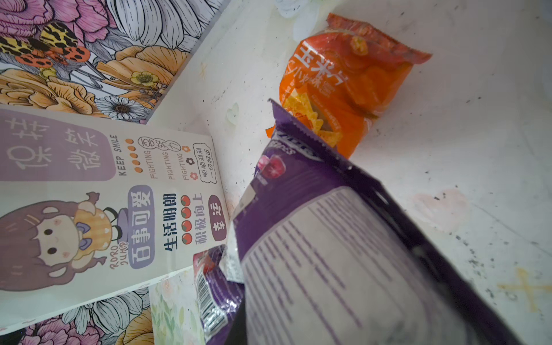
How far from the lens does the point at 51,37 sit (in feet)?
1.187

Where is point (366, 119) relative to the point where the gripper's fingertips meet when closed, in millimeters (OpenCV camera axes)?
(85, -102, 74)

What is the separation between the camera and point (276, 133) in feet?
0.328

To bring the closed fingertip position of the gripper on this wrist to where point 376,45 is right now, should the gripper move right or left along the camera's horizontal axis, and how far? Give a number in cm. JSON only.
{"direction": "right", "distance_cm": 7.5}

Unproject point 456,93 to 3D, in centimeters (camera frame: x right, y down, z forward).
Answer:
(14.6, -6.6, 15.1)

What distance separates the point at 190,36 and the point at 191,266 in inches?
17.21

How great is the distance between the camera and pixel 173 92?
48.3 centimetres

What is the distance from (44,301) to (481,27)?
41.1 centimetres

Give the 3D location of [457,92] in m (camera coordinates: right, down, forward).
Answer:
(0.146, -0.066, 0.151)

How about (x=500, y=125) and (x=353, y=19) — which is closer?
(x=500, y=125)

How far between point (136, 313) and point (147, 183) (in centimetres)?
68.1

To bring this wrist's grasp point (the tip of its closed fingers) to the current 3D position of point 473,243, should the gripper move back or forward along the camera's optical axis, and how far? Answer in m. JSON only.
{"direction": "forward", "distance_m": 0.054}

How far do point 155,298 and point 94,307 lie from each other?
0.597ft

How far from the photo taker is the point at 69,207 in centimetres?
18.5

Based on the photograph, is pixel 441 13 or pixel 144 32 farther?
pixel 144 32

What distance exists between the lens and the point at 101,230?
0.662 ft

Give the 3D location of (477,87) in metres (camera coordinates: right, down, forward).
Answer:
(0.154, -0.067, 0.144)

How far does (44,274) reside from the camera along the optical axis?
170 mm

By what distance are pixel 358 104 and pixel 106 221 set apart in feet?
0.895

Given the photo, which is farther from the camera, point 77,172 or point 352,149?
point 77,172

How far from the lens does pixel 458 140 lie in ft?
0.497

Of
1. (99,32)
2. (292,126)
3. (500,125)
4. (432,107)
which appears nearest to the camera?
(292,126)

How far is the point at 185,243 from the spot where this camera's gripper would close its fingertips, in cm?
21.4

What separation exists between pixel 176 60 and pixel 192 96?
0.424 feet

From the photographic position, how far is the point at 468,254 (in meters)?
0.150

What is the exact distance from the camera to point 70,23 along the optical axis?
0.346 meters

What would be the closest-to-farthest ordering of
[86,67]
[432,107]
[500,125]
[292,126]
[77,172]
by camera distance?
[292,126] < [500,125] < [432,107] < [77,172] < [86,67]
